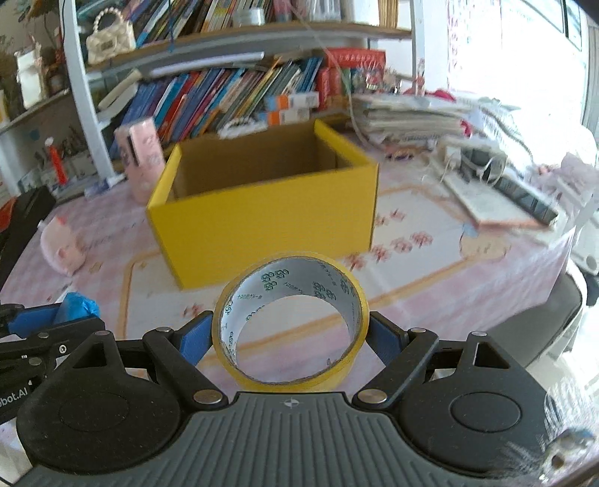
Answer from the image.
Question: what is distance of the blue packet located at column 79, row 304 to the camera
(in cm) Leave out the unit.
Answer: 12.9

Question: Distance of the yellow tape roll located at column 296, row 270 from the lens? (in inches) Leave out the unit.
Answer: 6.1

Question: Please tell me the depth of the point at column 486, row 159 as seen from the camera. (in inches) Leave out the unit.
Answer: 17.6

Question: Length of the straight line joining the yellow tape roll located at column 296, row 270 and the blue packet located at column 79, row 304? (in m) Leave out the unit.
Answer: 0.132

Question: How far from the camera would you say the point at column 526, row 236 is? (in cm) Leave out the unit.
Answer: 33.9

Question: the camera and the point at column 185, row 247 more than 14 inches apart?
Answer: no

